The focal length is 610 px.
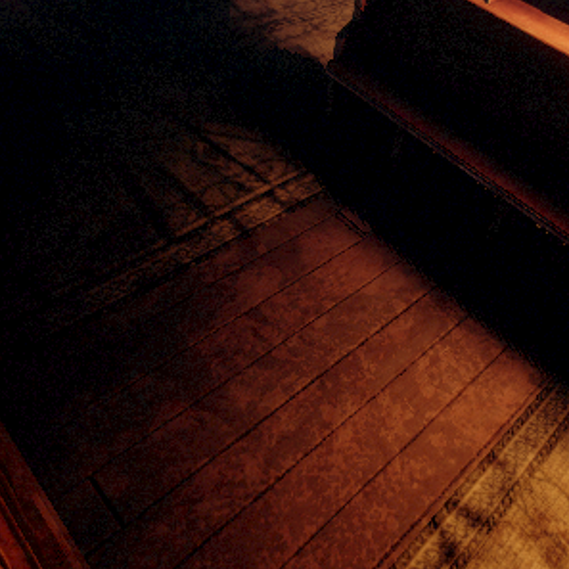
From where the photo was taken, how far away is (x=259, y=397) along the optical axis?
289 cm

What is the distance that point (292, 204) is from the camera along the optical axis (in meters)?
3.65

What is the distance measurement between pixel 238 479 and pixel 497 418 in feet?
3.94

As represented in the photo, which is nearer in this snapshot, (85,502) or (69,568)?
(69,568)

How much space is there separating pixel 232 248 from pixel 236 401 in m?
0.91

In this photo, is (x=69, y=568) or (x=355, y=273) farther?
(x=355, y=273)

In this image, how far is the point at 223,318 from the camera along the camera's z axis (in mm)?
3140

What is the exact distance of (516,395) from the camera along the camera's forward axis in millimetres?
2962

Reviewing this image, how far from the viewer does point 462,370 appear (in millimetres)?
3033

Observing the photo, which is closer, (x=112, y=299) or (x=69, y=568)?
(x=69, y=568)

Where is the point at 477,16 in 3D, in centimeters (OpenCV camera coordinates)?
(113, -157, 327)

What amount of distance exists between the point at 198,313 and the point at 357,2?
2159 mm

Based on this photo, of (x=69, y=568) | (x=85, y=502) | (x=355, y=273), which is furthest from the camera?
(x=355, y=273)

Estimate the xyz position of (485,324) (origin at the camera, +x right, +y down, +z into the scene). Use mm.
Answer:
(1084, 202, 3214)

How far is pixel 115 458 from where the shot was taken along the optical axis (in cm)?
270

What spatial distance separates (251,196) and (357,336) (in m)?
1.09

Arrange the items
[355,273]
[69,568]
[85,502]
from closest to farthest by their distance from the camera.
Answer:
[69,568] < [85,502] < [355,273]

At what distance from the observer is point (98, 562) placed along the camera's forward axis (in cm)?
247

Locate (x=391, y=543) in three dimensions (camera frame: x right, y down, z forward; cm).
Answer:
(44, 99, 254)

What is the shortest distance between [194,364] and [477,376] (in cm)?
136

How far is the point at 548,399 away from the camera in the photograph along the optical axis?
2933 millimetres

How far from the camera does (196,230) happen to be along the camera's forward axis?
3449mm

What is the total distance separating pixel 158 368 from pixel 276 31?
10.4 feet
